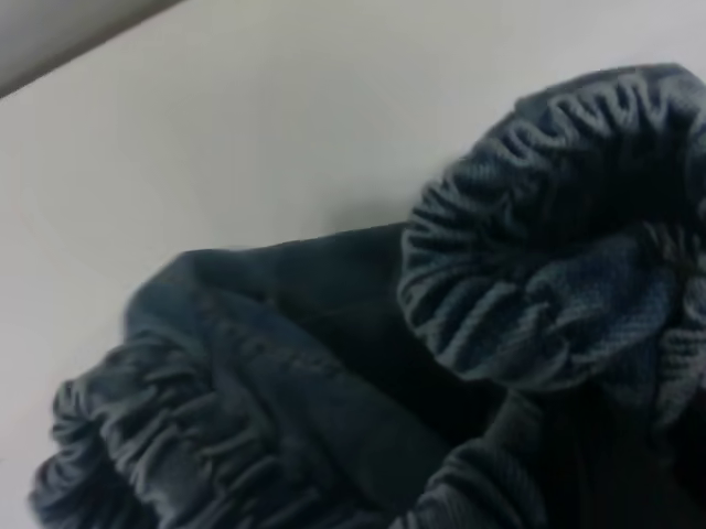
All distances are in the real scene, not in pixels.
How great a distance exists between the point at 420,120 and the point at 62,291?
9.61 inches

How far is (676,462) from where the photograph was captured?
0.10 metres

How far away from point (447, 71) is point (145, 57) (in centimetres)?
18.8

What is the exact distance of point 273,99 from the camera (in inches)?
16.29

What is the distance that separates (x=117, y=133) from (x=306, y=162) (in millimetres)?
121

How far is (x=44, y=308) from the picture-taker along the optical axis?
42.2cm

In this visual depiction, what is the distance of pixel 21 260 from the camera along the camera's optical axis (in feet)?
1.39

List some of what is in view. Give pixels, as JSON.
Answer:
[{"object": "gathered elastic waistband", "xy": [531, 255]}]

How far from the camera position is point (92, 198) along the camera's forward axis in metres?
0.42

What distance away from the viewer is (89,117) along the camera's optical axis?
42.7cm

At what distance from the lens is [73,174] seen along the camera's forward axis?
1.396ft

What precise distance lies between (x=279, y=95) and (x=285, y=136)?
2.5 centimetres

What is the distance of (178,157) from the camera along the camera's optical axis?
42.0 centimetres

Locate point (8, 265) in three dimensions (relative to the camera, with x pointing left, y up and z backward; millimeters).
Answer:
(220, 5, -425)

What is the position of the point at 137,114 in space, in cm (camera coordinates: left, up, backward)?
(13.9, 9.9, -42.5)
